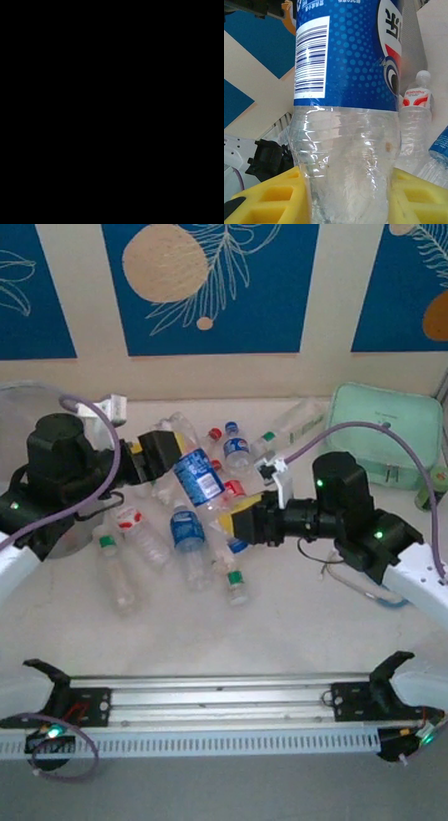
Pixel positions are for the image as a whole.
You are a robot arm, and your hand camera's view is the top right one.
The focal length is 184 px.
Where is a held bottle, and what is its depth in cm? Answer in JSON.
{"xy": [343, 93], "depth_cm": 7.0}
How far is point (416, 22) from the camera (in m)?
0.403
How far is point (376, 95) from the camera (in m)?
0.074
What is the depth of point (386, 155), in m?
0.075
